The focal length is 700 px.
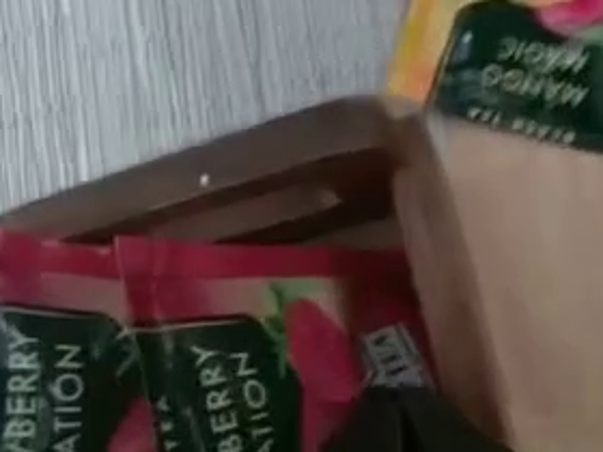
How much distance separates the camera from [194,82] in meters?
0.184

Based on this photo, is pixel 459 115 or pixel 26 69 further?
pixel 26 69

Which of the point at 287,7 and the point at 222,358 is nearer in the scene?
the point at 222,358

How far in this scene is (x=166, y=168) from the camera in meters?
0.109

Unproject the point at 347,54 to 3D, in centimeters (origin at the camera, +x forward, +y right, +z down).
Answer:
(17.3, 1.1, -4.1)

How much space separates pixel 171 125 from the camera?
7.26 inches

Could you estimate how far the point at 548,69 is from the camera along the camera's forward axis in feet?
0.511

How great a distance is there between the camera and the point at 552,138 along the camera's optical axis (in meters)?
0.156

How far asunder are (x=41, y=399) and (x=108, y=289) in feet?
0.063

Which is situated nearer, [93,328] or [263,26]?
[93,328]

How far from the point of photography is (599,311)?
0.487 feet

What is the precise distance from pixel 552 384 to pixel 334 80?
0.287 feet

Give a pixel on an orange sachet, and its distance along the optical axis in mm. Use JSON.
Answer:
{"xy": [554, 18], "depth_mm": 155}

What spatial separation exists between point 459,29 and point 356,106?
7.1 cm

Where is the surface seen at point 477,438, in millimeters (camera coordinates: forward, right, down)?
(81, 21, 25)

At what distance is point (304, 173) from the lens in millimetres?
107

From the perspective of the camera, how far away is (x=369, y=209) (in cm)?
12.2

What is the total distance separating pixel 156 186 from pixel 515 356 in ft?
0.293
